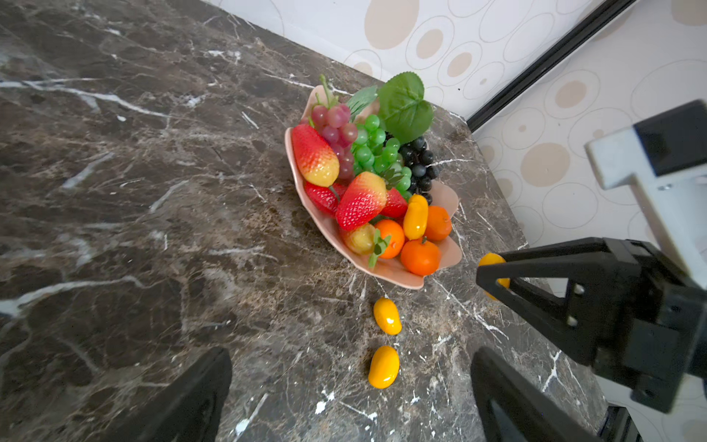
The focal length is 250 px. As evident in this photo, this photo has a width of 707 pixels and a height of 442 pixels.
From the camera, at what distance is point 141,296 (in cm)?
18.2

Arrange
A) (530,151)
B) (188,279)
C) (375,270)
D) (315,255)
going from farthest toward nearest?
(530,151) → (315,255) → (375,270) → (188,279)

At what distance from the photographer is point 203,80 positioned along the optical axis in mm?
290

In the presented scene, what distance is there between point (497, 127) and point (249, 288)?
793 millimetres

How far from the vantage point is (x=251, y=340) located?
0.208 m

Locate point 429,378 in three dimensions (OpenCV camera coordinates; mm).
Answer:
(92, 172, 288)

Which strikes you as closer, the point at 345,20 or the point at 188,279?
the point at 188,279

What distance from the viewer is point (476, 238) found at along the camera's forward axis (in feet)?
1.580

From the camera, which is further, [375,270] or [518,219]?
[518,219]

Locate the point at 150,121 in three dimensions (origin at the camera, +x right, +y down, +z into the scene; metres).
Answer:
(-0.192, -0.089, 0.237)

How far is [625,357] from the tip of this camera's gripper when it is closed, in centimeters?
15.3

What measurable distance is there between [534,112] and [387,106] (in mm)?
569

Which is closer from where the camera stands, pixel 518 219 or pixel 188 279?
pixel 188 279

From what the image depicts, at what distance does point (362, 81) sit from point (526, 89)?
48.7 cm

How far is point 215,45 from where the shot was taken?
0.322m

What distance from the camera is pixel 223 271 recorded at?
21.8 cm

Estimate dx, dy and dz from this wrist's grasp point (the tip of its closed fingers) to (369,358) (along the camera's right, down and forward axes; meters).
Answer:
(0.021, 0.084, 0.165)

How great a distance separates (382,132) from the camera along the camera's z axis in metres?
0.317

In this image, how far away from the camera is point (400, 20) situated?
465 millimetres

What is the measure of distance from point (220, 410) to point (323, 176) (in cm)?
17.3

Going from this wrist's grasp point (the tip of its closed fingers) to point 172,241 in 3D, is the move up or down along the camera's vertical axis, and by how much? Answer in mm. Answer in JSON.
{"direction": "up", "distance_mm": 35}

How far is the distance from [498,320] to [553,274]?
293 millimetres

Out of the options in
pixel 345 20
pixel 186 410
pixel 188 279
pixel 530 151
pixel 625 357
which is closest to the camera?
pixel 186 410

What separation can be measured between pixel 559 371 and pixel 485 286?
41.3cm

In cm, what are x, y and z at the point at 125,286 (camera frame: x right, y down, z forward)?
(-16.4, 4.4, 18.0)

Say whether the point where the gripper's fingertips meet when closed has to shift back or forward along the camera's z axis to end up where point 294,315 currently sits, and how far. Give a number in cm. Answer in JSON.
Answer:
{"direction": "forward", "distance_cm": 14.1}

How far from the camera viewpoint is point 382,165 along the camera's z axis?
0.318m
